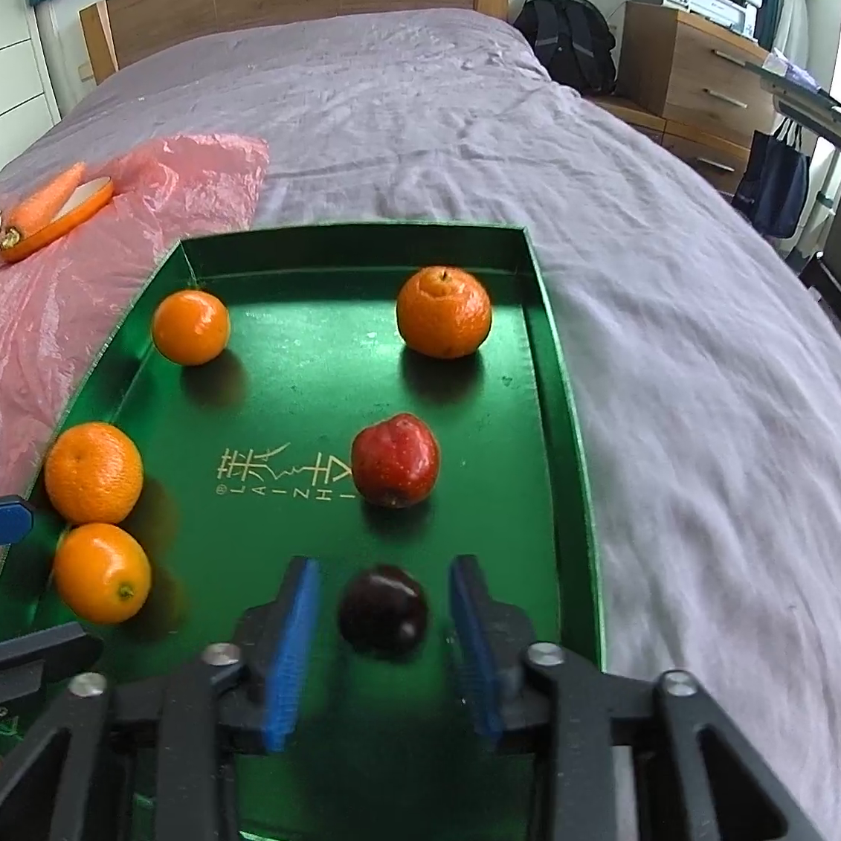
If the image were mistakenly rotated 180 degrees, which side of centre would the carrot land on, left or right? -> right
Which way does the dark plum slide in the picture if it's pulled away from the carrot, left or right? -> right
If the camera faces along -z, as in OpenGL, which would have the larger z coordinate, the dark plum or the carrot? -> the dark plum
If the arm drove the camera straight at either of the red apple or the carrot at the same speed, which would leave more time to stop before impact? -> the carrot
